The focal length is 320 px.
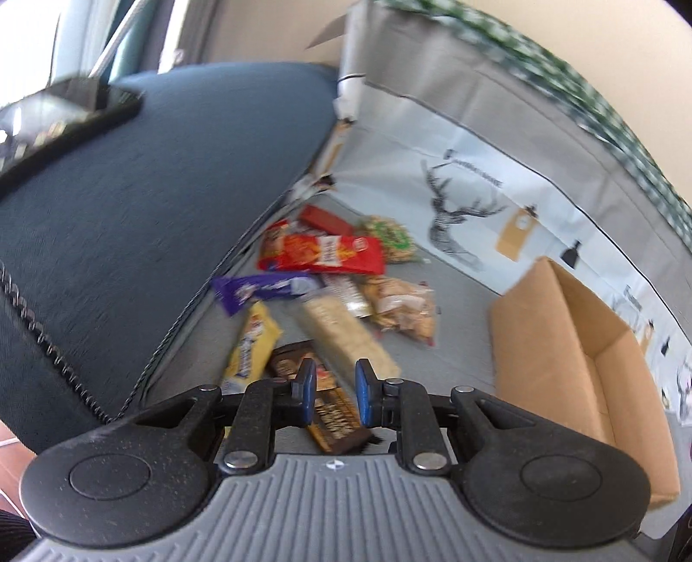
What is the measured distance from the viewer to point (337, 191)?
546 mm

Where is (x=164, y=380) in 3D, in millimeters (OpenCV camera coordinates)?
(-137, 73, 224)

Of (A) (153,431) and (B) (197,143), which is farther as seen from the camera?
(B) (197,143)

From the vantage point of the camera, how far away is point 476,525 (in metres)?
0.040

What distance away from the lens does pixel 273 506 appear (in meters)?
0.047

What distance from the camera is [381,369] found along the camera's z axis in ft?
0.943

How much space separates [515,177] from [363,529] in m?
0.671

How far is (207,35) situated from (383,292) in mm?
843

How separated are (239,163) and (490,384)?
0.379m

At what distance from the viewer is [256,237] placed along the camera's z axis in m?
0.351

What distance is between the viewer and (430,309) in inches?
13.91

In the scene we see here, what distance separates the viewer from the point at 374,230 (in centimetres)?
44.5

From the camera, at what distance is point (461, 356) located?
381mm

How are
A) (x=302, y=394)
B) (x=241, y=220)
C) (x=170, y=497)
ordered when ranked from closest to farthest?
(x=170, y=497), (x=302, y=394), (x=241, y=220)

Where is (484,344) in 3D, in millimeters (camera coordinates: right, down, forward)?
(209, 78, 417)

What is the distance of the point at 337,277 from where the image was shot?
0.371 metres

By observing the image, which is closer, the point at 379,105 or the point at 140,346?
the point at 140,346

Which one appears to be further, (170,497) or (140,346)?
(140,346)

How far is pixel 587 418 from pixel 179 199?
36.8 centimetres

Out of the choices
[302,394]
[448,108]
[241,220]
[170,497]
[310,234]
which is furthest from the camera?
[448,108]

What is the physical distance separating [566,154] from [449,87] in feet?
0.960

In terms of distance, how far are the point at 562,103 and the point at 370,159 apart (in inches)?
17.38

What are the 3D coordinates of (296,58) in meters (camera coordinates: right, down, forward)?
(-0.104, -0.593, 0.667)
